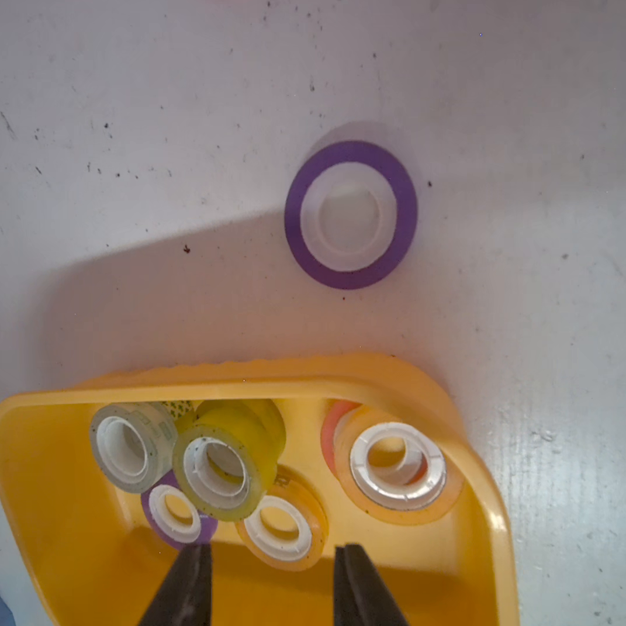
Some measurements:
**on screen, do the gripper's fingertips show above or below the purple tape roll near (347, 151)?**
Below.

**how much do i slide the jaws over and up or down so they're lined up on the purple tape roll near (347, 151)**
Right by 0.024 meters, up by 0.083 meters.

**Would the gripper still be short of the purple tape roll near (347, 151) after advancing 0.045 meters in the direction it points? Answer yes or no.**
Yes.

